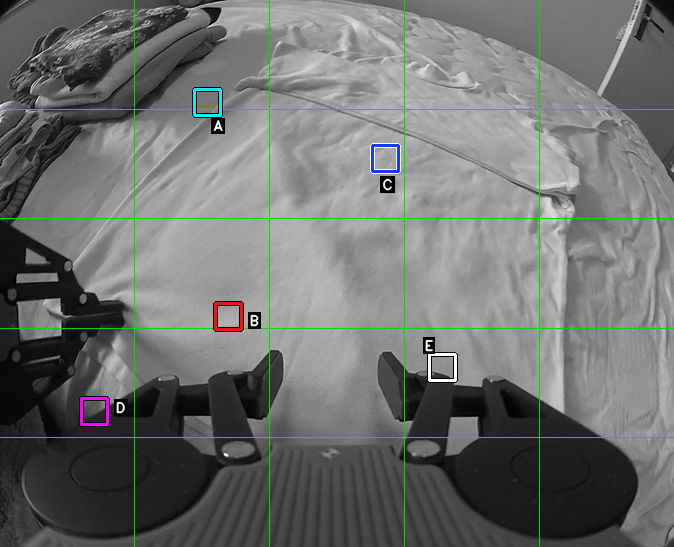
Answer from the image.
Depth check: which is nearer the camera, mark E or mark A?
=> mark E
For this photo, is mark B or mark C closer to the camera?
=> mark B
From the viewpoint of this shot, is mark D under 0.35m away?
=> yes
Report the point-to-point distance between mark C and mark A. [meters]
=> 0.264
